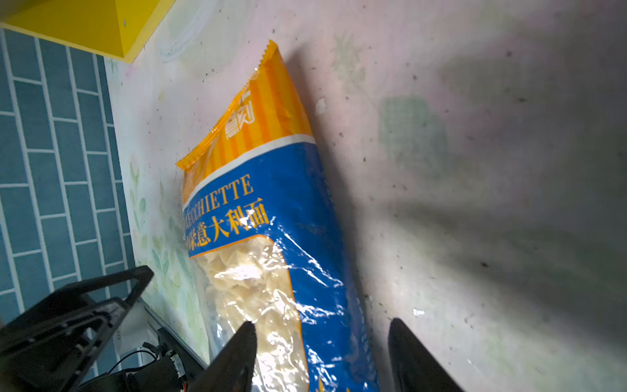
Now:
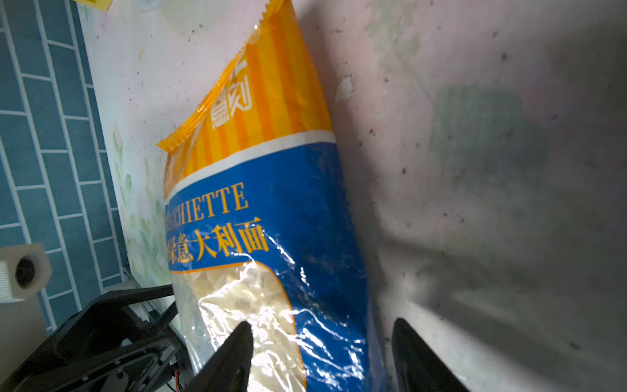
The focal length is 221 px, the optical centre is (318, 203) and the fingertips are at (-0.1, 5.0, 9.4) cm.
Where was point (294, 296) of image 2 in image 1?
[290, 257]
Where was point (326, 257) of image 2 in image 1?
[312, 225]
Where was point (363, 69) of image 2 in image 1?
[331, 92]
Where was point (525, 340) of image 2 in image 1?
[455, 268]
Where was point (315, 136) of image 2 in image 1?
[299, 138]
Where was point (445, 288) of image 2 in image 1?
[401, 242]
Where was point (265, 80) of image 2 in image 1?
[263, 102]
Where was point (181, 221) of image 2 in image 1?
[200, 213]
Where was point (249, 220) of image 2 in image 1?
[254, 201]
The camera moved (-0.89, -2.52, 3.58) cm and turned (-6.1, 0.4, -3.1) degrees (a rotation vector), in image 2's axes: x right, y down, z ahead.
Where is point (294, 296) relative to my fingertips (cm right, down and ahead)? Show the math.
In image 1: (290, 257)
Lens distortion: small
Without the rotation = (290, 257) rotated by (6.1, -0.4, 3.1) degrees = (287, 231)
Shift in y = 231 − 296 = -65 px
Pixels from centre = 231 − 203 = 28 px
Depth = (focal length × move down − pixels from centre × move ahead) ÷ shift = (221 × (-2.52) − 28 × 3.58) ÷ (-65) = (-556.92 − 100.24) ÷ (-65) = -657.16 ÷ (-65) = 10.1 cm
Right of the camera ≈ -1.1 cm
Down from the camera ≈ 4.0 cm
Offset = (right, down, depth) − fingertips = (-1.1, 4.0, 10.1) − (-0.1, 5.0, 9.4) = (-1.0, -1.0, 0.7) cm
Is that point where the fingertips would close? maybe
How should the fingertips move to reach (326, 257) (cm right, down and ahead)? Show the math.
In image 1: (312, 225)
Lens distortion: small
Without the rotation = (312, 225) rotated by (6.1, -0.4, 3.1) degrees = (310, 201)
Shift in y = 201 − 257 = -56 px
Pixels from centre = 201 − 203 = -2 px
Depth = (focal length × move down − pixels from centre × move ahead) ÷ shift = (221 × (-2.52) − (-2) × 3.58) ÷ (-56) = (-556.92 − (-7.16)) ÷ (-56) = -549.76 ÷ (-56) = 9.8 cm
Right of the camera ≈ 0.4 cm
Down from the camera ≈ 2.2 cm
Offset = (right, down, depth) − fingertips = (0.4, 2.2, 9.8) − (-0.1, 5.0, 9.4) = (0.5, -2.8, 0.4) cm
Is that point where the fingertips would close? no
